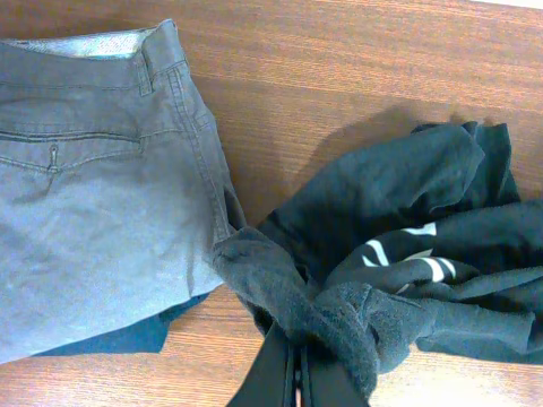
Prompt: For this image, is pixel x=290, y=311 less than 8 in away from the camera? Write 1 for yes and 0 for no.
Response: 1

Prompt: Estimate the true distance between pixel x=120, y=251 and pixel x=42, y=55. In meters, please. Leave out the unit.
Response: 0.199

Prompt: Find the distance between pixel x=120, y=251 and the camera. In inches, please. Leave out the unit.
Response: 11.9

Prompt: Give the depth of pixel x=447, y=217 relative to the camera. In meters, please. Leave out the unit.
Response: 0.377

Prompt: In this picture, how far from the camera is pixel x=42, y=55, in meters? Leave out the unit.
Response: 0.349

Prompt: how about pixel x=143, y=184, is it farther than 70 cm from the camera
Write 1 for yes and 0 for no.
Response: 0

